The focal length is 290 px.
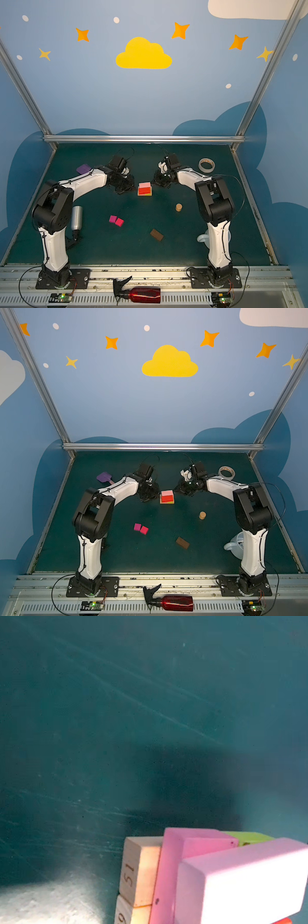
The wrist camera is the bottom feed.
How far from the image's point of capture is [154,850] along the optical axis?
0.372 ft

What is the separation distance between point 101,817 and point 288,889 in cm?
8.1

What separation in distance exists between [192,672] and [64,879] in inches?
3.75

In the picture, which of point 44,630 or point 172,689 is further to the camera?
point 172,689

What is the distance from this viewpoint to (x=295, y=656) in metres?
0.17

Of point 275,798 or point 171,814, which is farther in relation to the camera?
point 275,798

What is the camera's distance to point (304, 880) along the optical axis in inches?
4.74

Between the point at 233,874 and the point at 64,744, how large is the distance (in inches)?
2.85

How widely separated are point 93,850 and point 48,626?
73 mm

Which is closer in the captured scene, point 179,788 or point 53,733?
point 53,733

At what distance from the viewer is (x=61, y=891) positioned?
0.11m

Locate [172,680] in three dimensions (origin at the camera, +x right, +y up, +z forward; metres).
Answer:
(0.007, 0.032, 0.128)

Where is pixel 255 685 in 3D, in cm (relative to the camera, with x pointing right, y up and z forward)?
(4.9, 3.6, 15.4)

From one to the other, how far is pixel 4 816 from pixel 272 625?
0.14 metres

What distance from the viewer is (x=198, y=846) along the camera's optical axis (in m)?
0.11

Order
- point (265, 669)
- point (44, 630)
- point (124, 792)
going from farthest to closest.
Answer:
point (265, 669)
point (124, 792)
point (44, 630)

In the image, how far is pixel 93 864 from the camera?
11.6cm

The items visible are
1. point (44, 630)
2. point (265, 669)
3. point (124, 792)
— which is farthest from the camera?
point (265, 669)

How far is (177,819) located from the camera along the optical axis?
13.7cm

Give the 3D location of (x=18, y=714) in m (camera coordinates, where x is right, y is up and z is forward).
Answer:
(-0.043, 0.016, 0.098)

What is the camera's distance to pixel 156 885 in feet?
0.37

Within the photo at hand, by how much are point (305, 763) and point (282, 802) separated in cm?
2.7

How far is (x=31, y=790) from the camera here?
10.2 cm
